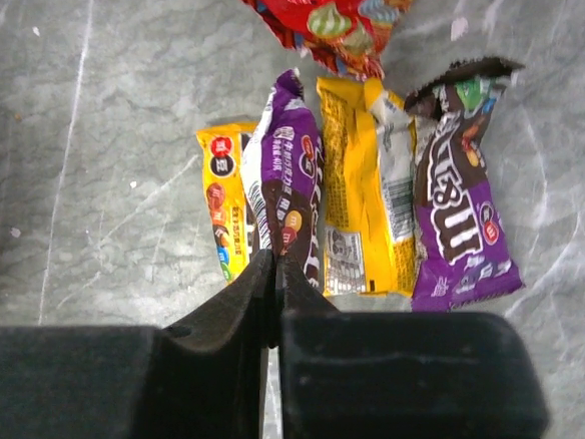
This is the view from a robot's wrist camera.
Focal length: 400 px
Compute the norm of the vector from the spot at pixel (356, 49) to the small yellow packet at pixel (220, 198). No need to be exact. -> Roughly 10 centimetres
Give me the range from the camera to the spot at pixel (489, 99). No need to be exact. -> Roughly 17 centimetres
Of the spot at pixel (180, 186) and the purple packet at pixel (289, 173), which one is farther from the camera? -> The spot at pixel (180, 186)
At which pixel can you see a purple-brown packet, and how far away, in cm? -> (460, 203), 18 centimetres
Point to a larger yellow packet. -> (360, 183)
